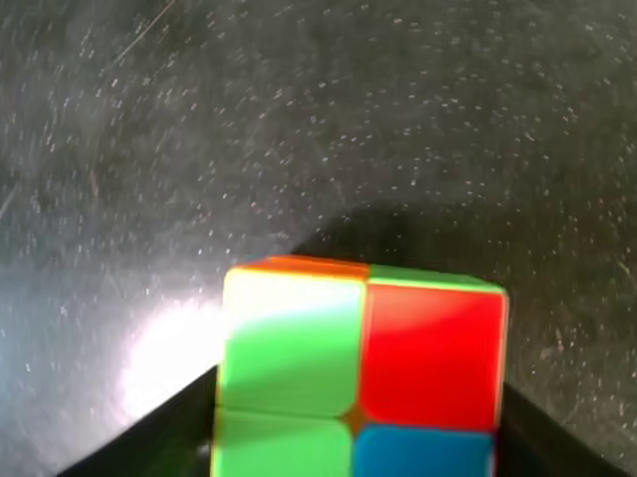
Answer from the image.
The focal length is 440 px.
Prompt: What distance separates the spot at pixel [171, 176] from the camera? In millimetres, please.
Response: About 131 mm

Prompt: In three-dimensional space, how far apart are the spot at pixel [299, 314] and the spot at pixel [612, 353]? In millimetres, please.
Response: About 95 mm

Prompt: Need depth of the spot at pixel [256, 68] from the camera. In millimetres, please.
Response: About 129 mm

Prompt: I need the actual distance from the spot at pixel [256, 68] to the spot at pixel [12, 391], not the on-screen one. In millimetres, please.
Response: About 120 mm

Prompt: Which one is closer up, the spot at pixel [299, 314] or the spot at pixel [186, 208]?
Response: The spot at pixel [299, 314]

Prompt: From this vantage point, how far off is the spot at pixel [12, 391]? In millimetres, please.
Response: About 135 mm

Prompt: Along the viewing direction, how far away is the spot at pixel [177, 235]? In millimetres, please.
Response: About 130 mm

